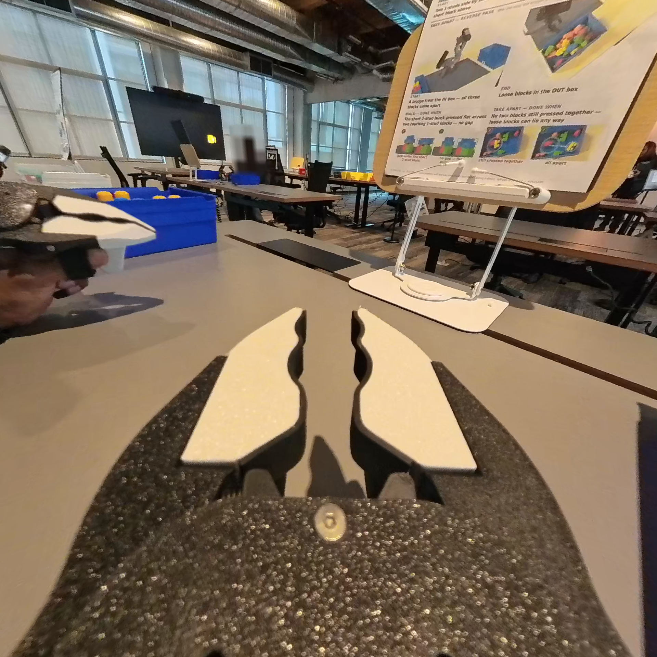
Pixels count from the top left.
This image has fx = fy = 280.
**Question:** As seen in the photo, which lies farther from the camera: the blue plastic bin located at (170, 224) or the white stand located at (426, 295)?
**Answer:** The blue plastic bin.

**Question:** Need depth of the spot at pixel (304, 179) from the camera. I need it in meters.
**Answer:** Approximately 4.819 m.

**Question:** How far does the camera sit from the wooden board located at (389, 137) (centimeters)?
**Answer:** Approximately 46.9 cm.

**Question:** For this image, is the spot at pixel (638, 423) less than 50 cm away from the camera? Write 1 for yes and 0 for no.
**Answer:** 1

